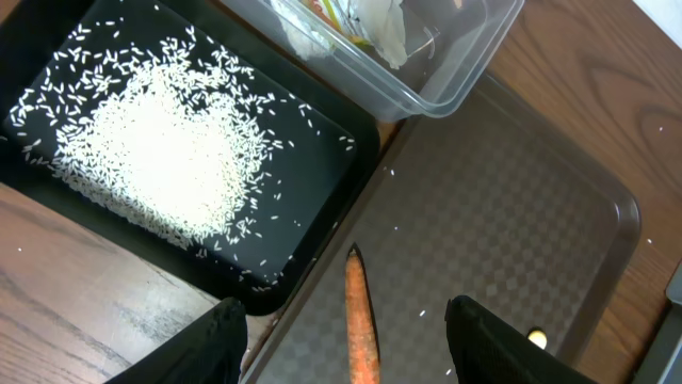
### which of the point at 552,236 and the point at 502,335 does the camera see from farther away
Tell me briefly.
It would be the point at 552,236.

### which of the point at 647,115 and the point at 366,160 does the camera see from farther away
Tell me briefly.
It would be the point at 647,115.

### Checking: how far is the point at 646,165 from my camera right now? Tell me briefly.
About 41.0 cm from the camera.

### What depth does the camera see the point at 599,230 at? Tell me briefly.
Approximately 39.2 cm.

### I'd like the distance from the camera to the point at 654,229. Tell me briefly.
Estimated at 41.2 cm.

